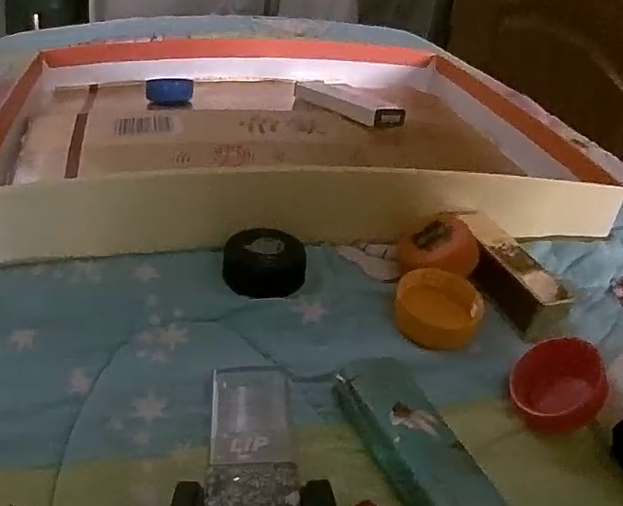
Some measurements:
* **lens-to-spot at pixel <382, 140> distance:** 32 centimetres
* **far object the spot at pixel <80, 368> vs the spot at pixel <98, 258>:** the spot at pixel <98, 258>
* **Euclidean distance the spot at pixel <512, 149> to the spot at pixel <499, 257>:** 16 centimetres
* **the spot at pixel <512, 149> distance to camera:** 34 centimetres
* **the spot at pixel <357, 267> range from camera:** 21 centimetres
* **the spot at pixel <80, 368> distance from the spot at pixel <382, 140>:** 22 centimetres
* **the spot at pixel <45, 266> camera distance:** 19 centimetres
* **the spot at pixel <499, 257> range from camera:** 20 centimetres
